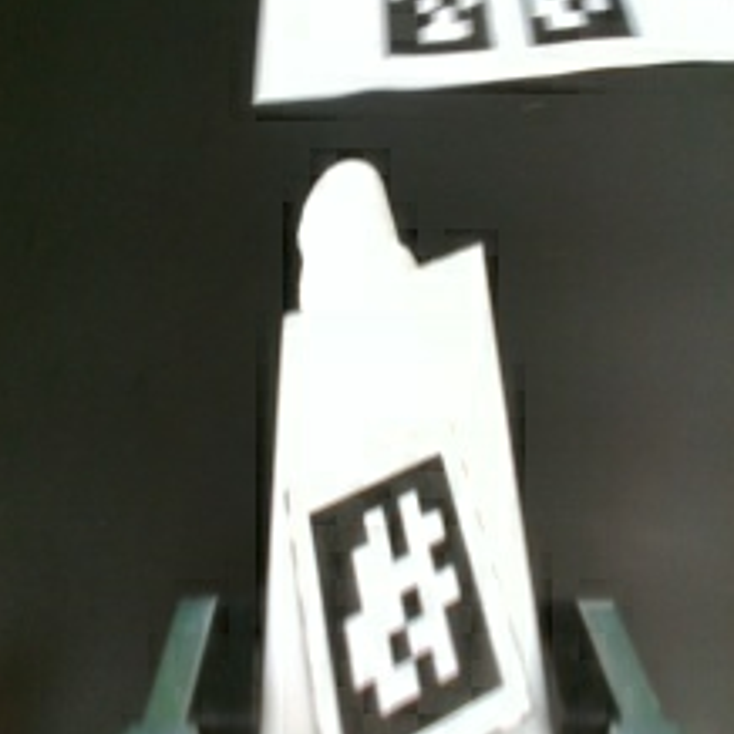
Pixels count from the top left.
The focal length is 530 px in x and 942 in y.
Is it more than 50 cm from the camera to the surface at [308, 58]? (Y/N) N
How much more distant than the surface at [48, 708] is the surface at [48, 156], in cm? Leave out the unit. 6.8
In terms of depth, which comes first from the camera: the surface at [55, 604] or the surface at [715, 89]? surface at [55, 604]
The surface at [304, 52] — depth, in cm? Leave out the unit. 22.1
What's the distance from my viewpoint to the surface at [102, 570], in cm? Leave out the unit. 14.7
